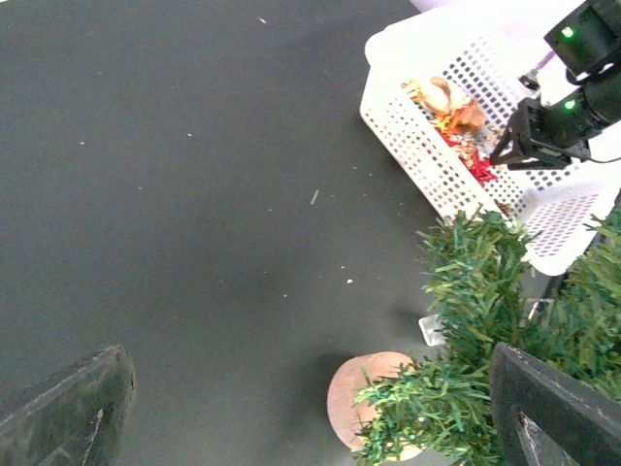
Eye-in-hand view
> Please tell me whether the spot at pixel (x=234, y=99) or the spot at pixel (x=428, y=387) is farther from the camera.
spot at pixel (x=234, y=99)
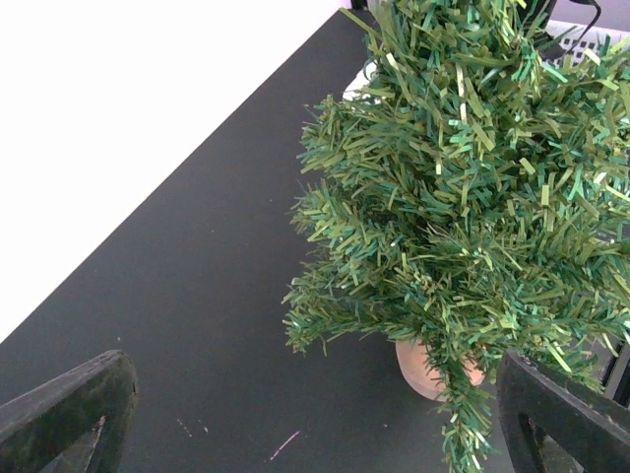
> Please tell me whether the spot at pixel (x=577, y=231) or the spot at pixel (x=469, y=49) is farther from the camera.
spot at pixel (x=577, y=231)
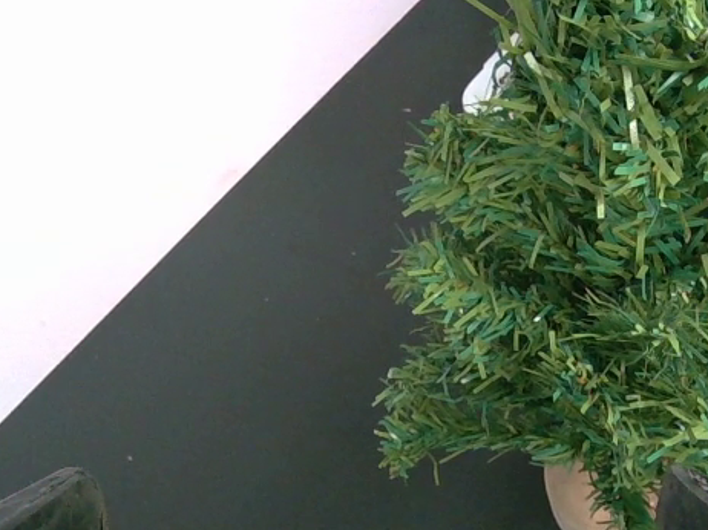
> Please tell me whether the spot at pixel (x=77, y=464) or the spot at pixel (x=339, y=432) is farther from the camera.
spot at pixel (x=77, y=464)
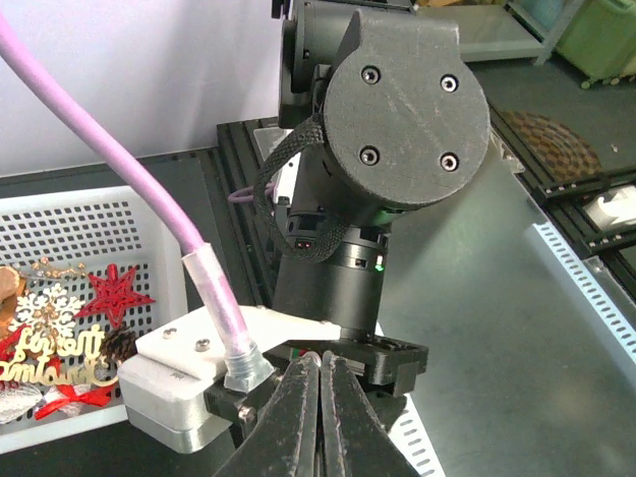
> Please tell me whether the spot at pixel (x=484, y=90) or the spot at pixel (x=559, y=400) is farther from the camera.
spot at pixel (x=484, y=90)
